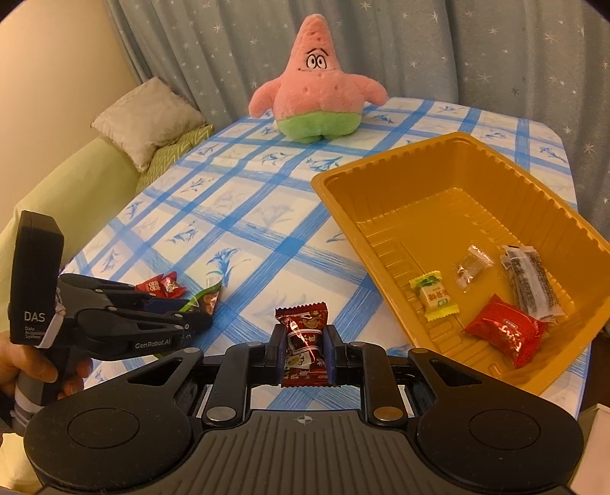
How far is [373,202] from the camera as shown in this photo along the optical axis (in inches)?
12.18

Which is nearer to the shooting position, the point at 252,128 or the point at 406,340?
the point at 406,340

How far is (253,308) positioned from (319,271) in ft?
0.255

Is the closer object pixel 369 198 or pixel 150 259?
pixel 369 198

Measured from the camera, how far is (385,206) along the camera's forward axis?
314 millimetres

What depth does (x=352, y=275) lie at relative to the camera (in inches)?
11.10

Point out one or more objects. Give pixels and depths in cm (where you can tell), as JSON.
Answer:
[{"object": "yellow tray", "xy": [343, 201]}, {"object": "gold tray", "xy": [381, 213], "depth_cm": 31.8}, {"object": "dark red candy", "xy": [305, 335], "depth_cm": 13.7}, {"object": "tablecloth", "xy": [244, 228], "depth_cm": 37.9}, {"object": "red packet", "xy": [503, 335], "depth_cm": 16.9}]

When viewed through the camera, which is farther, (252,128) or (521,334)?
(252,128)

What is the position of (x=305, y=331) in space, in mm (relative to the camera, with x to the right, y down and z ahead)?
(1, 33, 138)

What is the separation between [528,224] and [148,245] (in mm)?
521

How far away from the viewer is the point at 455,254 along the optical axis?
258mm

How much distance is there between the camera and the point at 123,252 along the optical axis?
16.91 inches

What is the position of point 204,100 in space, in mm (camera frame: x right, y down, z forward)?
(-461, -757, 1114)

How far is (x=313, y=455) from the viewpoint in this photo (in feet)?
0.149

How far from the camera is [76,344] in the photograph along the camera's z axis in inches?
5.51

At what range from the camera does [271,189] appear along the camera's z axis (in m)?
0.427

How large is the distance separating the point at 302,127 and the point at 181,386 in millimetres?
477

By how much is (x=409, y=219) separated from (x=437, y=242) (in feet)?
0.154
